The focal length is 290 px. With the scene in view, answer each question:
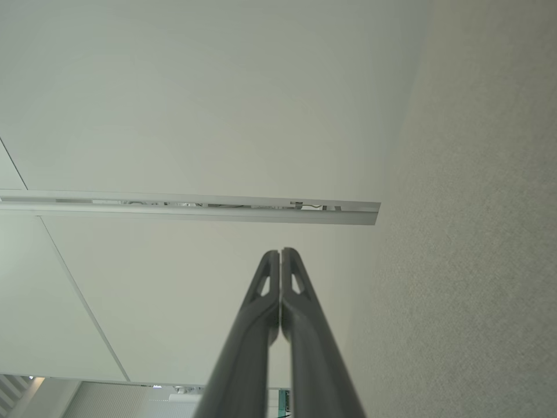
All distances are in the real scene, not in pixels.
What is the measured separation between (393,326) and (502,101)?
0.25 metres

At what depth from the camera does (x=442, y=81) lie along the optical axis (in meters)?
0.28

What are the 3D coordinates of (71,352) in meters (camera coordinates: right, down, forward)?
(-0.736, 0.509, 0.957)

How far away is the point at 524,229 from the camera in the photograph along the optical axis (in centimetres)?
16.5

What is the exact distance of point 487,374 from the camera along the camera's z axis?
0.587 ft

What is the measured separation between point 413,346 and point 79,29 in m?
0.67

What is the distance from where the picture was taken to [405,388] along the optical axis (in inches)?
11.12

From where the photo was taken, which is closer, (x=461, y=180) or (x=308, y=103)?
(x=461, y=180)

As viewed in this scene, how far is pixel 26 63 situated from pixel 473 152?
69.9cm

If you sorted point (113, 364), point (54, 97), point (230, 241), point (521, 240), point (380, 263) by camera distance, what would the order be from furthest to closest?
point (113, 364) > point (230, 241) > point (54, 97) > point (380, 263) > point (521, 240)

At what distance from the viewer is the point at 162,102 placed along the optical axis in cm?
54.8

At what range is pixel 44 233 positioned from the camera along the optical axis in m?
0.69

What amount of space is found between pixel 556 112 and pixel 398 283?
0.22m

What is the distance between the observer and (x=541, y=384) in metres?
0.14

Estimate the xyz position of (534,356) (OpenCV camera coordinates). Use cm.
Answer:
(14.3, 8.2, 14.8)

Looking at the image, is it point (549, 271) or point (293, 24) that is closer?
point (549, 271)

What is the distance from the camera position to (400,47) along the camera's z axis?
514mm

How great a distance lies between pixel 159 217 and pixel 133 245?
116 millimetres

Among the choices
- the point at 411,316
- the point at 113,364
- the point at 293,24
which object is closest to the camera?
the point at 411,316

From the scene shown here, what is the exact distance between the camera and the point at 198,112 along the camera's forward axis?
0.56m

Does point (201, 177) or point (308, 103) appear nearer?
point (308, 103)

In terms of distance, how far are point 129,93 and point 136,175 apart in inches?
6.59

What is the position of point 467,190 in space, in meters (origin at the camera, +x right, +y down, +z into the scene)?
(0.146, -0.015, 0.221)
